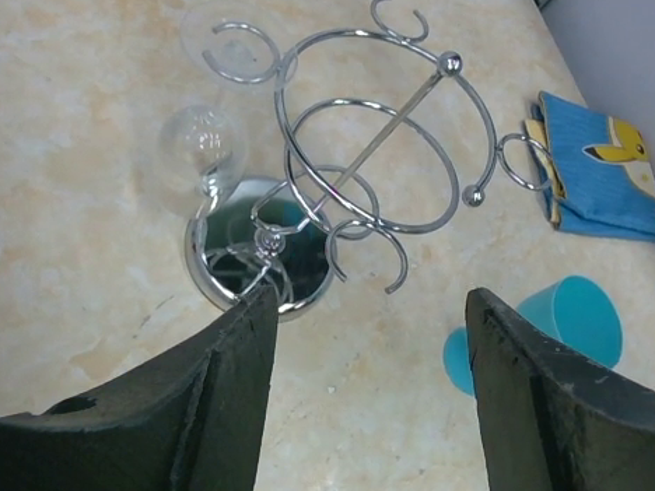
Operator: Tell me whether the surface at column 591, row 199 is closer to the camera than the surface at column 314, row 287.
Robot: No.
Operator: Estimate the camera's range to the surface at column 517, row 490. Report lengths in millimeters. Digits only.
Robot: 96
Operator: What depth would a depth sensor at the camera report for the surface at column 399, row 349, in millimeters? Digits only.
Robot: 560
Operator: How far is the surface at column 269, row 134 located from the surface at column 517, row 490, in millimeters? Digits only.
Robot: 535
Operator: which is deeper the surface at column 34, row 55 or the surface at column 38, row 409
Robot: surface at column 34, row 55
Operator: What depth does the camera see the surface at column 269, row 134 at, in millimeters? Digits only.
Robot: 596
